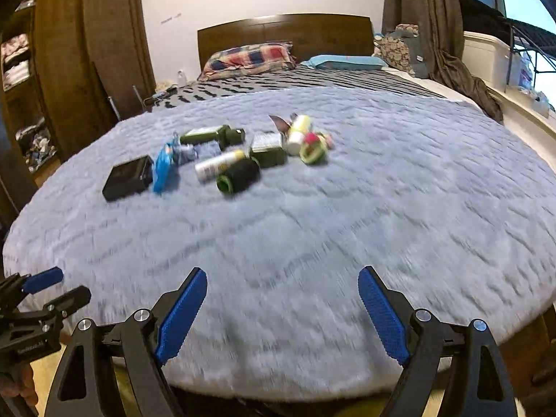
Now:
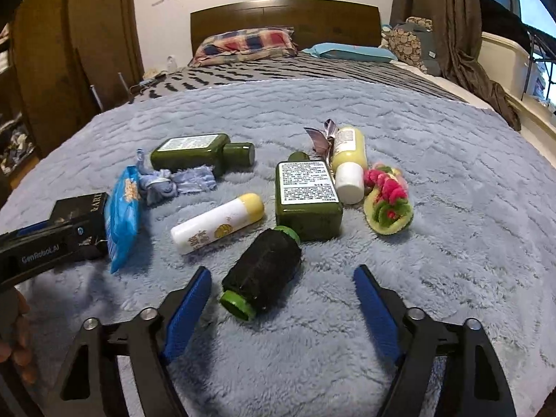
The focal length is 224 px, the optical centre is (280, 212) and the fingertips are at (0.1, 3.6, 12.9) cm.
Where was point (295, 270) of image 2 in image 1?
[256, 175]
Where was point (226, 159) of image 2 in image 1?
[227, 139]
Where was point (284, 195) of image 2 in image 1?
[254, 146]
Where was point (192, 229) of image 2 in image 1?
[206, 165]
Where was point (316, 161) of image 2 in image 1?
[276, 132]
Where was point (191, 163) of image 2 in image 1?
[205, 140]
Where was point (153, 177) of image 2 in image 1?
[183, 147]
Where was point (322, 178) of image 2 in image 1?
[275, 138]
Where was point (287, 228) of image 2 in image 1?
[253, 157]
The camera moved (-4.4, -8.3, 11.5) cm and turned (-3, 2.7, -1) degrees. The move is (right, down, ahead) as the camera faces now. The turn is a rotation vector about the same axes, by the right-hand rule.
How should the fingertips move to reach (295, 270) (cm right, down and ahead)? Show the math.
Match in image 1: (256, 175)
Lens distortion: small
With the camera's turn undone = (256, 175) rotated by (3, -2.7, 1) degrees = (246, 162)
Disparity in y = 162 - 270 = -108 px
Pixels from centre = 162 - 212 = -50 px
Depth = (focal length * move down - pixels from centre * move ahead) / disparity = (224 * (-8.3) - (-50) * 11.5) / (-108) = (-1859.2 - (-575)) / (-108) = -1284.2 / (-108) = 11.9 cm
Right of the camera ≈ 0.9 cm
Down from the camera ≈ 3.2 cm
From the fingertips = (right, down, depth) - fingertips = (0.9, 3.2, 11.9) - (0.1, 3.6, 12.9) = (0.8, -0.4, -1.0) cm
Is that point where the fingertips would close? yes
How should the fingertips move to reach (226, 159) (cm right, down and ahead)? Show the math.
Match in image 1: (227, 139)
Lens distortion: too large to triangulate
Depth ≈ 19.6 cm
Right of the camera ≈ -4.9 cm
Down from the camera ≈ -4.8 cm
From the fingertips = (right, down, depth) - fingertips = (-4.9, -4.8, 19.6) - (0.1, 3.6, 12.9) = (-5.0, -8.4, 6.7) cm
Is that point where the fingertips would close? no
